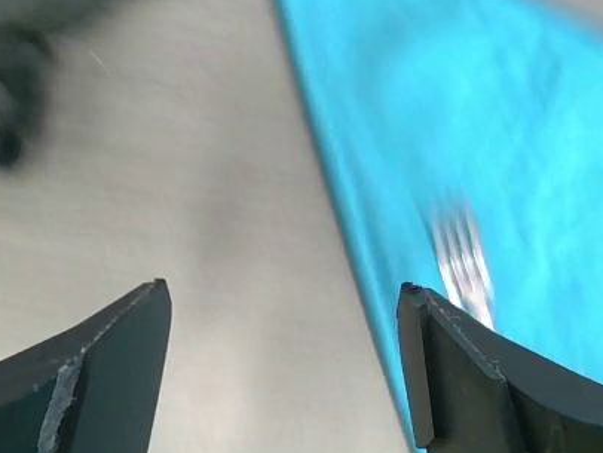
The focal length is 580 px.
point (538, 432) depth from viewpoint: 7.0 centimetres
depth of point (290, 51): 33.3 centimetres
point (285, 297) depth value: 32.8 centimetres
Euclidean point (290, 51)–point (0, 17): 14.9 centimetres
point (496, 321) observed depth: 33.0 centimetres
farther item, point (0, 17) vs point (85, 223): point (85, 223)
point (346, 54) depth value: 32.6 centimetres
